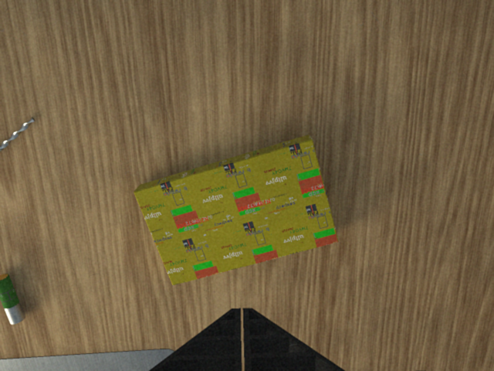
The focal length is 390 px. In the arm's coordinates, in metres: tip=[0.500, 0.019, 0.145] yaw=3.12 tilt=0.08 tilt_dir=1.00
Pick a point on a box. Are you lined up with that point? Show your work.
Box: pixel (238, 211)
Spot straight below the gripper: (247, 192)
Error right in the image ≈ -0.008 m
Error up in the image ≈ -0.017 m
Image right, in the arm's axes = (cos(yaw), sin(yaw)) = (cos(3.12), sin(3.12)) = (-1.000, 0.022)
Image up, in the arm's axes = (-sin(yaw), cos(yaw)) = (-0.022, -1.000)
Move = error right · image right + error up · image up = -0.008 · (-1.000, 0.022) + (-0.017) · (-0.022, -1.000) = (0.008, 0.017) m
Target = tip + move = (0.500, 0.019) + (0.008, 0.017) = (0.508, 0.036) m
Distance to move = √(0.008² + 0.017²) = 0.019 m
Lined up (within 0.02 m)? 0.019 < 0.02, so yes
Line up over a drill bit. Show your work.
Drill bit: pixel (16, 134)
Spot straight below the gripper: (247, 192)
Error right in the image ≈ -0.201 m
Error up in the image ≈ 0.050 m
Image right, in the arm's axes = (cos(yaw), sin(yaw)) = (cos(3.12), sin(3.12)) = (-1.000, 0.022)
Image up, in the arm's axes = (-sin(yaw), cos(yaw)) = (-0.022, -1.000)
Move = error right · image right + error up · image up = -0.201 · (-1.000, 0.022) + 0.050 · (-0.022, -1.000) = (0.200, -0.054) m
Target = tip + move = (0.500, 0.019) + (0.200, -0.054) = (0.700, -0.035) m
Distance to move = √(0.200² + (-0.054)²) = 0.207 m
Lined up to begin with (within 0.02 m)? 0.207 ≥ 0.02, so no
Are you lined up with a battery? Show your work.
Battery: pixel (10, 300)
Spot straight below the gripper: (247, 192)
Error right in the image ≈ -0.236 m
Error up in the image ≈ -0.113 m
Image right, in the arm's axes = (cos(yaw), sin(yaw)) = (cos(3.12), sin(3.12)) = (-1.000, 0.022)
Image up, in the arm's axes = (-sin(yaw), cos(yaw)) = (-0.022, -1.000)
Move = error right · image right + error up · image up = -0.236 · (-1.000, 0.022) + (-0.113) · (-0.022, -1.000) = (0.238, 0.108) m
Target = tip + move = (0.500, 0.019) + (0.238, 0.108) = (0.738, 0.127) m
Distance to move = √(0.238² + 0.108²) = 0.261 m
Lined up (within 0.02 m)? 0.261 ≥ 0.02, so no
